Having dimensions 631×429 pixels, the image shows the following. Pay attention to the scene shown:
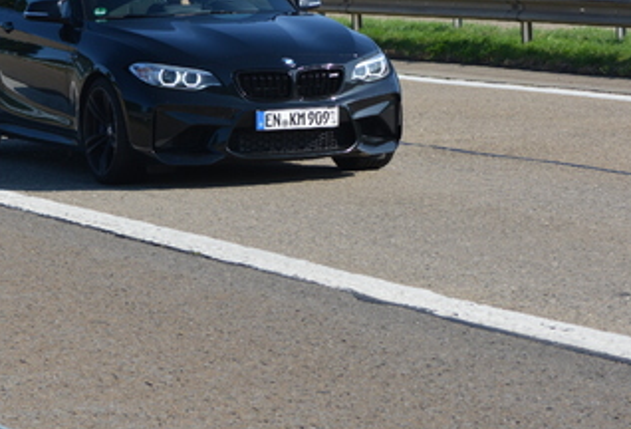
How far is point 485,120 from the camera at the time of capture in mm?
13050

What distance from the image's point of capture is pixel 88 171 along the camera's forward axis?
10846 mm

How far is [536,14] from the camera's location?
18538 mm

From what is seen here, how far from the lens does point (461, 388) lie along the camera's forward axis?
5.54m

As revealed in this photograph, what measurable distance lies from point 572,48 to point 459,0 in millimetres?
2814

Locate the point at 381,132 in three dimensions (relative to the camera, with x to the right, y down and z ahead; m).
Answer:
(0.40, -0.50, 10.08)

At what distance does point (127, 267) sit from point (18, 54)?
374 cm

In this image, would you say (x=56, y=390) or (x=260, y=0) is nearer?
(x=56, y=390)

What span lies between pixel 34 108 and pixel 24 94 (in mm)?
170

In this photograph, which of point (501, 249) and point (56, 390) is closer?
point (56, 390)

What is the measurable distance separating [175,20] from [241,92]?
1021mm

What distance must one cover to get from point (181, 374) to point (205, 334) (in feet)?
1.85

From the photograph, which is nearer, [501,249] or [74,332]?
[74,332]

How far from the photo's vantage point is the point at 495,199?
30.6ft

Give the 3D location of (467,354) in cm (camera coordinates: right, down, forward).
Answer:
(54, 50, 598)

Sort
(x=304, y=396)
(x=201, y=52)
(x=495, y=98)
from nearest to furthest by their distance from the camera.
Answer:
(x=304, y=396) < (x=201, y=52) < (x=495, y=98)

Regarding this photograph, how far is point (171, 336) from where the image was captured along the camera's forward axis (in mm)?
6280

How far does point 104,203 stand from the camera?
373 inches

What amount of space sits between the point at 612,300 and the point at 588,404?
1.52m

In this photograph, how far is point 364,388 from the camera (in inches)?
218

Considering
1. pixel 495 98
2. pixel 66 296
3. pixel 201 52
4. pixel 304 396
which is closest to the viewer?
pixel 304 396

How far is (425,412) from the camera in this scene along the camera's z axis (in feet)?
17.3

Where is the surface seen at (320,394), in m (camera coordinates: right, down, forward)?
(0.02, 0.59, 5.47)
